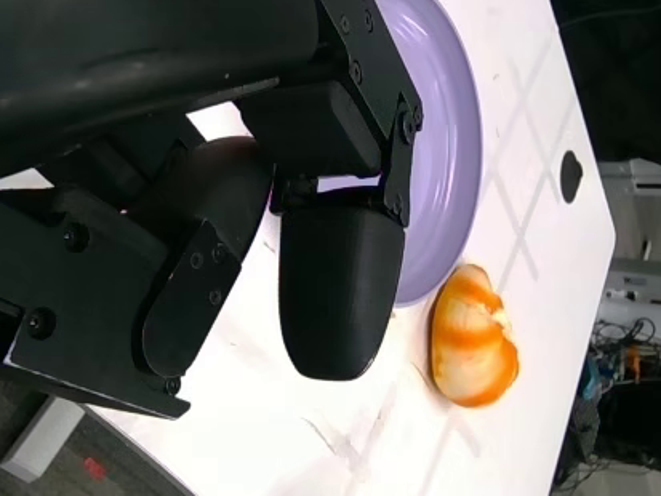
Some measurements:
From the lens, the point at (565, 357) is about 73.1 cm away.
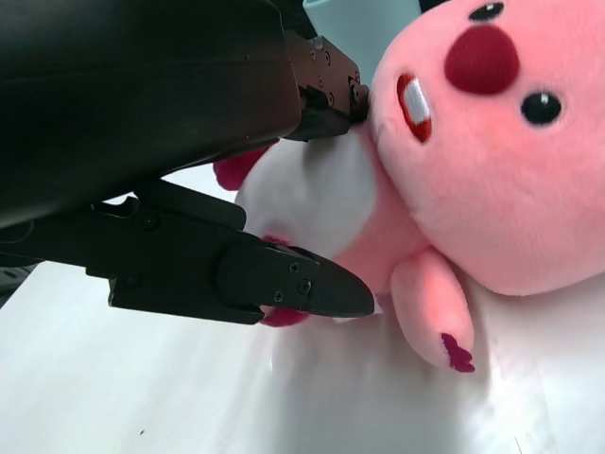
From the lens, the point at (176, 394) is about 20.8 cm away.
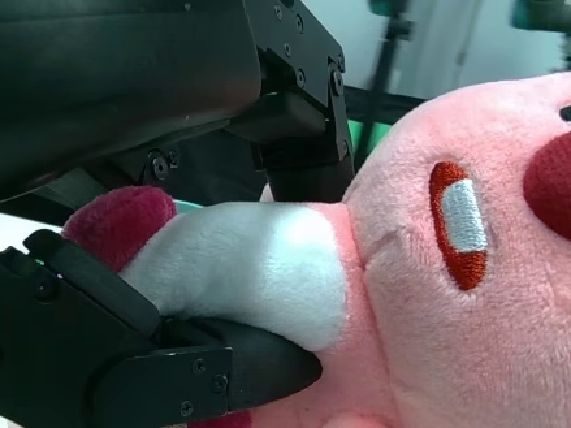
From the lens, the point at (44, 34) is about 6.1 cm away.
